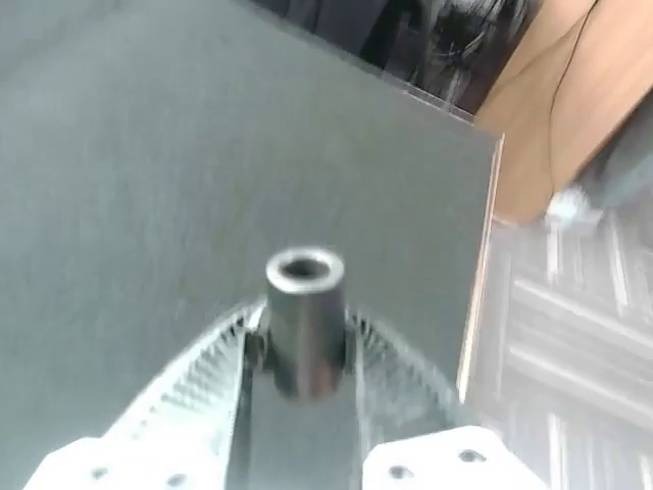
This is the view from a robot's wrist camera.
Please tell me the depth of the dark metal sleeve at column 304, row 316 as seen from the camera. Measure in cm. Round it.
The dark metal sleeve at column 304, row 316 sits about 11 cm away.
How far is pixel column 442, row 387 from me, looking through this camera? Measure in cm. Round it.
Roughly 10 cm from the viewpoint.
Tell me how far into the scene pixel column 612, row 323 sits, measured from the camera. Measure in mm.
Somewhere near 1398 mm.
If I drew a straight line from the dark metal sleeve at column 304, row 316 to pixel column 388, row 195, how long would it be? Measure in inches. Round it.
They're about 8 in apart.
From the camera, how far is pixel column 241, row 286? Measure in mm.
It's about 237 mm away.
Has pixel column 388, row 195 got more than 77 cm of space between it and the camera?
No
